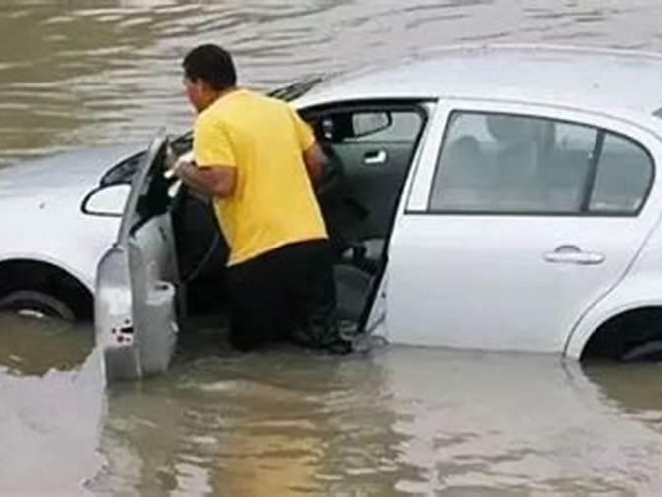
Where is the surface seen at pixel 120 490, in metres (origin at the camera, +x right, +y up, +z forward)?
(-0.85, -0.97, 13.01)

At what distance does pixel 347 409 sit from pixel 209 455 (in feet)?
3.39

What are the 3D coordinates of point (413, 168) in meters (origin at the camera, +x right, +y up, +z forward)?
(0.37, 0.36, 14.46)

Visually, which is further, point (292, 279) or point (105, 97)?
point (105, 97)

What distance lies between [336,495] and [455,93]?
2.42m

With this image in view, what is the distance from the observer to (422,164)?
1445 cm

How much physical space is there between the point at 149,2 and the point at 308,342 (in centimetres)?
2382

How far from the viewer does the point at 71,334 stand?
621 inches

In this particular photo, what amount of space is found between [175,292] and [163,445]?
1.04m

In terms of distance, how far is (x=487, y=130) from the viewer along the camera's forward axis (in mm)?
14404

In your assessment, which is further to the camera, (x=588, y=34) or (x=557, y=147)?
(x=588, y=34)

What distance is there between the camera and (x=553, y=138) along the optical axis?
14.2 metres

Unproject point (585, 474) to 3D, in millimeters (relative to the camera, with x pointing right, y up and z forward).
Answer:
(1008, -895, 12826)

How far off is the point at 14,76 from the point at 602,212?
16.7 metres

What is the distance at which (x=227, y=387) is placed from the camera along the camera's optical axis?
14.9 metres

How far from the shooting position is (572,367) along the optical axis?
563 inches

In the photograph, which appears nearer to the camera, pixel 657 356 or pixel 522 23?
pixel 657 356

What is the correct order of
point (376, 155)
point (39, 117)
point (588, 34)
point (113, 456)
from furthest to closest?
1. point (588, 34)
2. point (39, 117)
3. point (376, 155)
4. point (113, 456)

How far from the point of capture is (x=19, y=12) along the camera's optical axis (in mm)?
37932

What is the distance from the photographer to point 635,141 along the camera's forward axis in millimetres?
14015

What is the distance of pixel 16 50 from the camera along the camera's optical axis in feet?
108

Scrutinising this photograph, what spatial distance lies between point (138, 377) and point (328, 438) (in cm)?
101

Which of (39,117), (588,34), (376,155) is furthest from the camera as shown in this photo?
(588,34)
